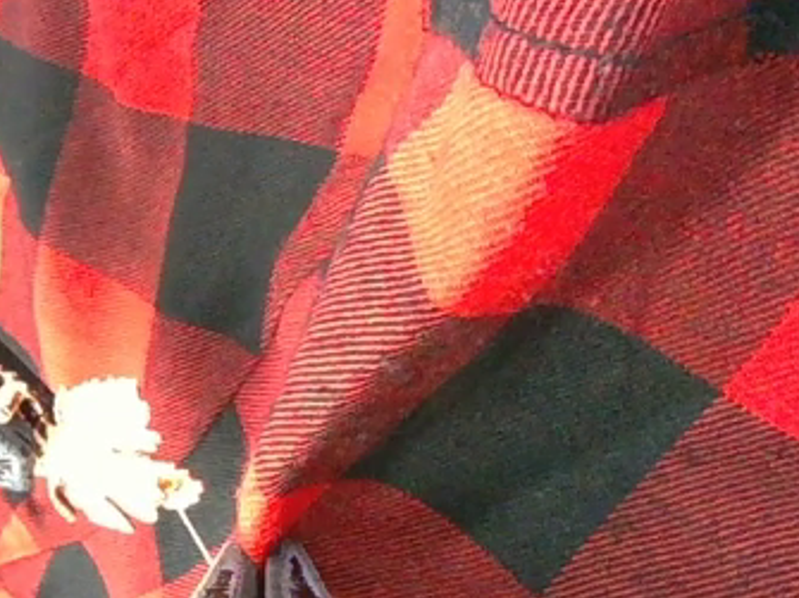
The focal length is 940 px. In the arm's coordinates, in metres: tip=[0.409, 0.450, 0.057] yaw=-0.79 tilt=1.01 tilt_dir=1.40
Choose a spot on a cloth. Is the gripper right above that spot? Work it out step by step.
Cloth: pixel (571, 279)
Going straight down, the gripper lands at: (363, 530)
Gap right in the image ≈ 0.043 m
Gap up in the image ≈ 0.043 m
Image right, in the arm's axes = (cos(yaw), sin(yaw)) = (cos(-0.79), sin(-0.79)) = (0.704, -0.710)
Image up, in the arm's axes = (-sin(yaw), cos(yaw)) = (0.710, 0.704)
Move = gap right × image right + gap up × image up = 0.043 × (0.704, -0.710) + 0.043 × (0.710, 0.704) = (0.061, 0.000) m
Target = tip + move = (0.409, 0.450) + (0.061, 0.000) = (0.470, 0.450) m
Length of the move = √(0.061² + 0.000²) = 0.061 m
Lined up (within 0.02 m)? 0.061 ≥ 0.02, so no
